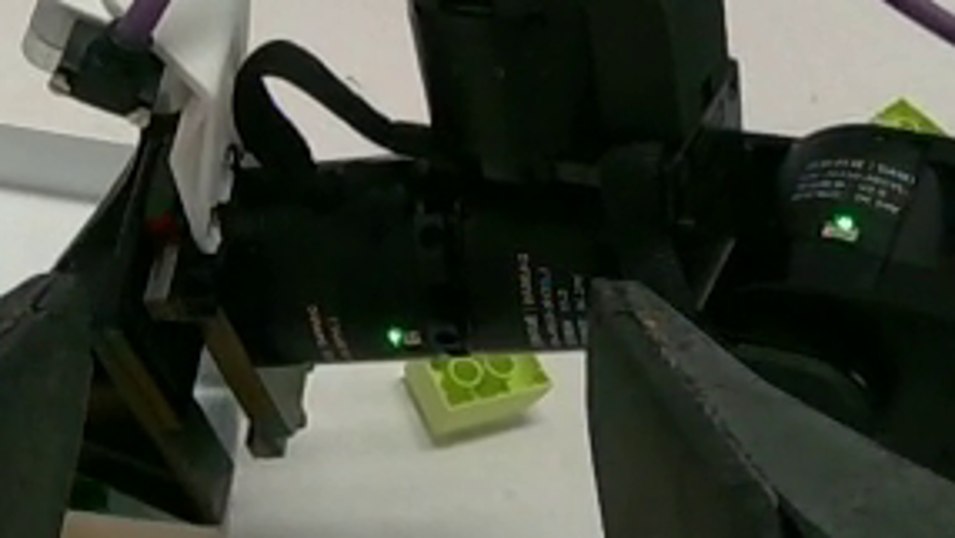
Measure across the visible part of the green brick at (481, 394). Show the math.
Actual span ~ 5.3 cm
Edge pixels: (416, 404), (548, 385)
Span in pixels = sqrt((548 - 416)**2 + (404 - 385)**2) = 133 px
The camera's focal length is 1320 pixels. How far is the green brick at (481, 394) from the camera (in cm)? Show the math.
Distance from the camera = focal length * actual span / span in pixels = 1320 * 5.3 / 133 = 52.6 cm
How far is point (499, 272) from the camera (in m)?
0.322
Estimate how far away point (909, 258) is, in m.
0.283
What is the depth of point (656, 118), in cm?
29.3
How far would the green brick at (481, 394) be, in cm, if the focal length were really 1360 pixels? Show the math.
Distance from the camera = focal length * actual span / span in pixels = 1360 * 5.3 / 133 = 54.2 cm
